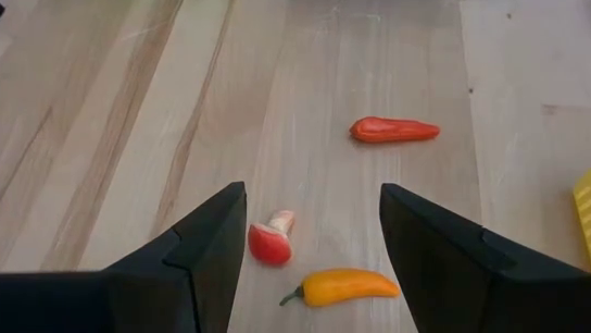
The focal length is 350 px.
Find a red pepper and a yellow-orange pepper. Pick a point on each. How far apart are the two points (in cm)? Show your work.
Red pepper: at (374, 130), depth ~ 22.6 cm
Yellow-orange pepper: at (334, 285), depth ~ 18.1 cm
Offset in the image plane ~ 8.8 cm
Depth offset = 22.6 - 18.1 = 4.5 cm
Distance = sqrt(offset in the image plane**2 + depth offset**2) = sqrt(8.8**2 + 4.5**2) = 9.9 cm
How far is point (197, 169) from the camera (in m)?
0.232
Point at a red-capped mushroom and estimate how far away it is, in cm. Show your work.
Position in the image: (268, 235)
Opposite edges: (268, 263), (271, 215)
Size in pixels = sqrt((271 - 268)**2 + (263 - 215)**2) = 48 px
True size ~ 2.6 cm
Depth = focal length * true size / size in pixels = 350 * 2.6 / 48 = 19.0 cm
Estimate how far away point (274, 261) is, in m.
0.190
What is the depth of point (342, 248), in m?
0.202
